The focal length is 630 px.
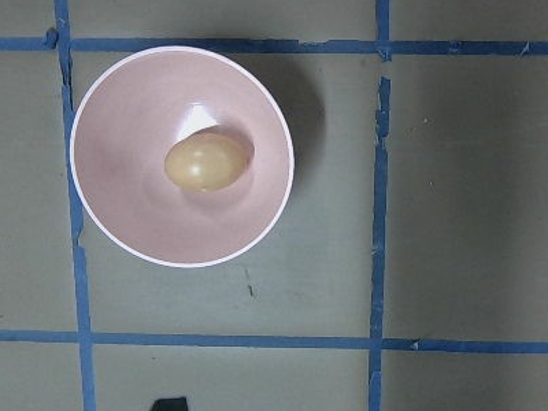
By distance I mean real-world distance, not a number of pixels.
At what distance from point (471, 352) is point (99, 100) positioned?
1.127 feet

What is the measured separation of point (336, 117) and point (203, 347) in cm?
21.9

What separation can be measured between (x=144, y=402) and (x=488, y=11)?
1.368ft

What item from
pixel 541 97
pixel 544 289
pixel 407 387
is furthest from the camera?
pixel 407 387

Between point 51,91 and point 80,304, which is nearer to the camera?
point 51,91

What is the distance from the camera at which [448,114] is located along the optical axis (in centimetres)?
46.3

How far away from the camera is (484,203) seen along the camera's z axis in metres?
0.476

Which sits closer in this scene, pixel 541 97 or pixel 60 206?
pixel 541 97

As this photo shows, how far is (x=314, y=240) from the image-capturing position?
500mm

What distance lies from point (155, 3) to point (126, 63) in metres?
0.078

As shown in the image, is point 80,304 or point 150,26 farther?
point 80,304

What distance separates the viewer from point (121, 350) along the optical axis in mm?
542

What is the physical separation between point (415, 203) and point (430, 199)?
0.012 metres

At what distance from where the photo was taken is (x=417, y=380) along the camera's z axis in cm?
51.9

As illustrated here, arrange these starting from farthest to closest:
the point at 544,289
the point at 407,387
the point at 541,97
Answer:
the point at 407,387, the point at 544,289, the point at 541,97

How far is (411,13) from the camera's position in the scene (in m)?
0.448

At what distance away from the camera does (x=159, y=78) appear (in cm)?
45.2

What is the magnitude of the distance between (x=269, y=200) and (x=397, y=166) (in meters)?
0.104

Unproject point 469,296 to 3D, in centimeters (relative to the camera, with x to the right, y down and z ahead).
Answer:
(15.5, 7.3, 49.6)

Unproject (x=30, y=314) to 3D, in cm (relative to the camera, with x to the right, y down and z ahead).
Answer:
(-19.8, 8.9, 54.3)

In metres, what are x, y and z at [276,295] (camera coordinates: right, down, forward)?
(0.002, 0.072, 0.514)

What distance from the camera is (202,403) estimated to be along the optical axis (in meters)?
0.546

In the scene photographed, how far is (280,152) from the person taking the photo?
44.6 cm
